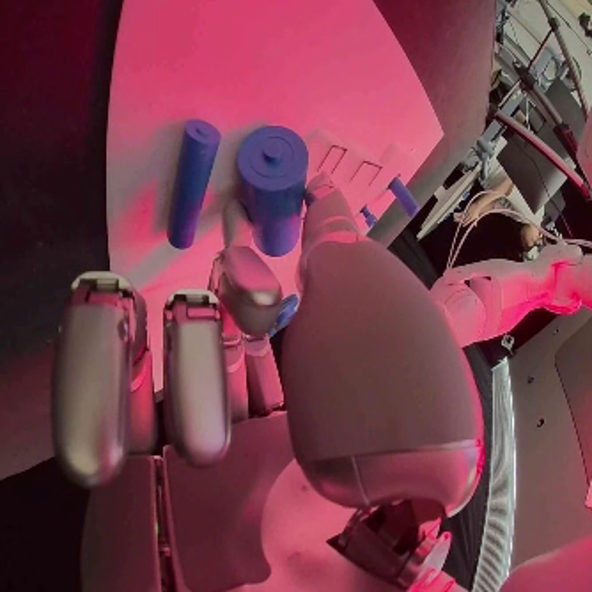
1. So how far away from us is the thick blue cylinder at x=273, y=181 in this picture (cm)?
Somewhere near 10.5 cm.
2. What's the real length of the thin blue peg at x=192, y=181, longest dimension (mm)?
48 mm end to end.
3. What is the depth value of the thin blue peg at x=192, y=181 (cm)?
Somewhere near 8.5 cm.
